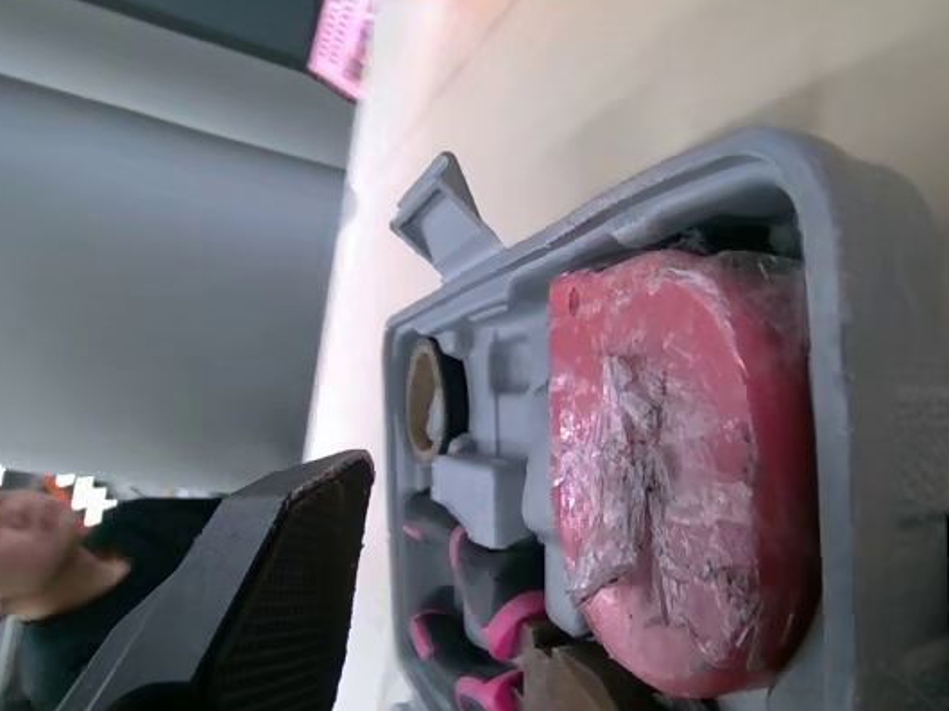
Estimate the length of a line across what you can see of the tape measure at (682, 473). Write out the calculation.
True size ≈ 5.2 cm
Edges: (674, 251), (690, 695)
Size in the image = √((690 - 674)² + (695 - 251)²) = 444 px
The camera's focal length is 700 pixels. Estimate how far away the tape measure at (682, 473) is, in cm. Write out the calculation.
Distance = focal length · true size / size in the image = 700 · 5.2 / 444 = 8.2 cm
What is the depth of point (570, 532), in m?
0.101
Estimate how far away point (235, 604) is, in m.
0.062
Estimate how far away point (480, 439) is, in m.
0.168
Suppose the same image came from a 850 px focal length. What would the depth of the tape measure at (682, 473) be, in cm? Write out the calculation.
Distance = focal length · true size / size in the image = 850 · 5.2 / 444 = 10.0 cm
